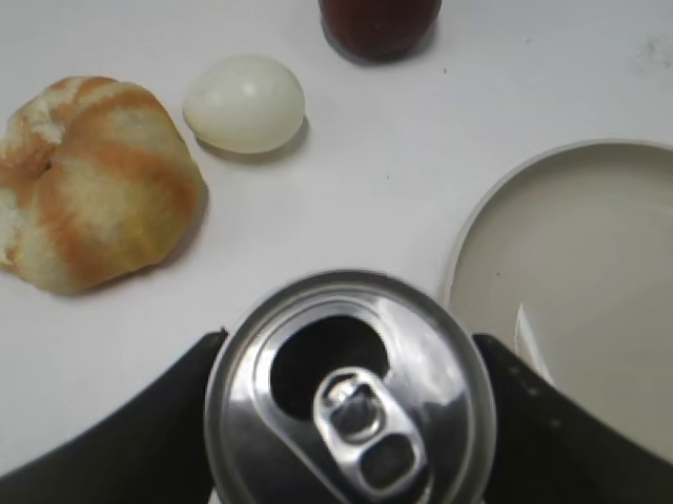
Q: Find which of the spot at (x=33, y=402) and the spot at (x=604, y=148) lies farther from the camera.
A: spot at (x=604, y=148)
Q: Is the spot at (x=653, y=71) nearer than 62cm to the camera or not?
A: Yes
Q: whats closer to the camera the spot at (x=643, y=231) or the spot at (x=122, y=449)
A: spot at (x=122, y=449)
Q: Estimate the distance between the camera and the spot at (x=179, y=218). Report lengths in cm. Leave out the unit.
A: 21.2
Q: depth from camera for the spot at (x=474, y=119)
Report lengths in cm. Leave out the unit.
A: 29.0
